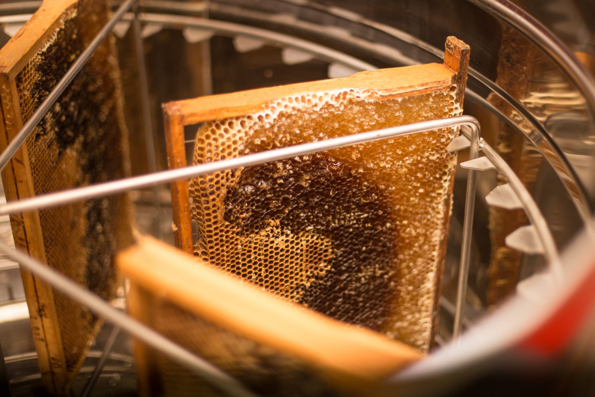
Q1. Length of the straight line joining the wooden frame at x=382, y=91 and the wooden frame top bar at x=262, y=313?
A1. around 21.2 cm

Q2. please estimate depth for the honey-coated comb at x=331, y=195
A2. around 56.2 cm

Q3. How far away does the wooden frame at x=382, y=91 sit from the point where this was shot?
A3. around 53.3 cm

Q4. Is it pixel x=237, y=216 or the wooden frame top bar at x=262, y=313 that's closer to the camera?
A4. the wooden frame top bar at x=262, y=313

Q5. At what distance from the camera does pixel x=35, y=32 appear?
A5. around 57.3 cm

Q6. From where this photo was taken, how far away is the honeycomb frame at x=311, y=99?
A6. around 52.6 cm

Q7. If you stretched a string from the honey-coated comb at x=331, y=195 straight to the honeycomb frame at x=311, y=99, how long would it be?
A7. around 7.7 cm

